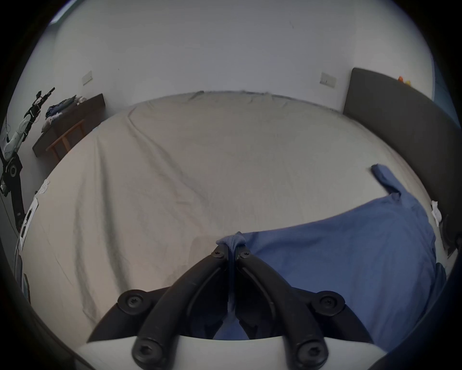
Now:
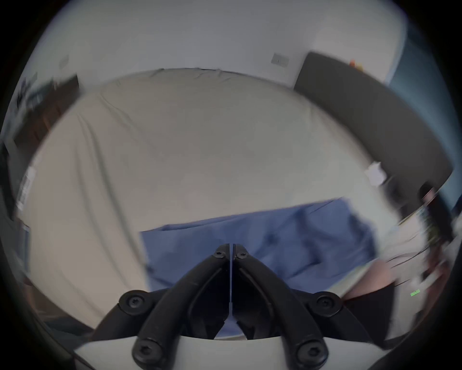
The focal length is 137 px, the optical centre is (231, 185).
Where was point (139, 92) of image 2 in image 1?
[177, 113]
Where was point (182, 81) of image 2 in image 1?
[232, 103]
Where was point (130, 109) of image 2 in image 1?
[167, 138]
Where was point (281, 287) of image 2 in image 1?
on the gripper
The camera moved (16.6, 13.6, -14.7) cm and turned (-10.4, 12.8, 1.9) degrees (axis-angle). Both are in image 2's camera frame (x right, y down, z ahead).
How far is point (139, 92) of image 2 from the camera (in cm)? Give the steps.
Same point in image 1: (177, 113)
Lens distortion: too large to triangulate
Estimated depth ≈ 52.5 cm
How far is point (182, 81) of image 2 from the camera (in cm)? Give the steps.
Same point in image 1: (232, 103)
Lens distortion: too large to triangulate
Estimated depth ≈ 65.8 cm
